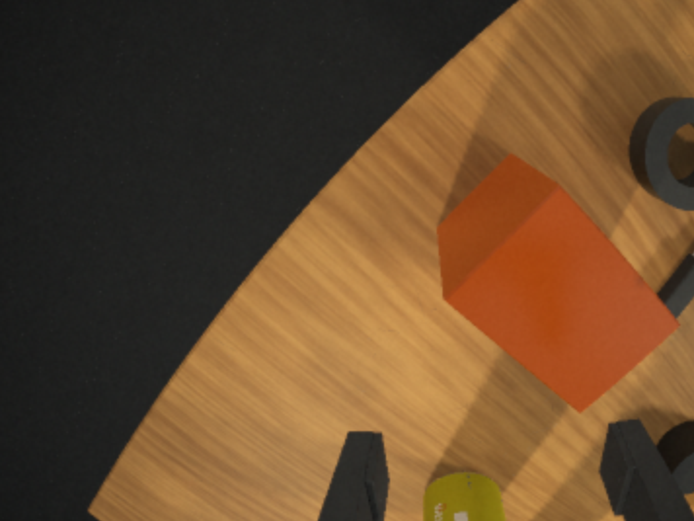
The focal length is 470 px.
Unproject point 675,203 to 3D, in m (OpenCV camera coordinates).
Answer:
(0.152, -0.030, 0.180)

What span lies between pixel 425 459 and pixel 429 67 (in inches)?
34.41

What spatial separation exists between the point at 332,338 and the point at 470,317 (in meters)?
0.121

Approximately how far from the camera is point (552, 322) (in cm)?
14.0

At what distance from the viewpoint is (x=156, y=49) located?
3.348 ft

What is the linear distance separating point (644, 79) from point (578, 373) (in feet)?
0.485

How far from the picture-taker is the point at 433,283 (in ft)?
0.765

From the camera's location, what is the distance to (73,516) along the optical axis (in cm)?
176.4

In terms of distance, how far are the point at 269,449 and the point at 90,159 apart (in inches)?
45.16

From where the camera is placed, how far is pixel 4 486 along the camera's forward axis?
1823mm

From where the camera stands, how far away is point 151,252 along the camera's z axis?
3.944 feet

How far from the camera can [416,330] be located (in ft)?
0.799

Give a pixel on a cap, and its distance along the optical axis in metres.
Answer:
[693,455], 0.214 metres

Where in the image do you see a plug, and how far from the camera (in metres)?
(691,276), 0.196 metres

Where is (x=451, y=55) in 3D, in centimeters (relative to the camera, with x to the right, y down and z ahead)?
(20.7, -44.7, 92.9)

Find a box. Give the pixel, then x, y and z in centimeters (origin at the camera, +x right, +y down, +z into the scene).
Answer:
(548, 283), at (6.3, 0.7, 13.6)

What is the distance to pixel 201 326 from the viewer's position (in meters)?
1.254
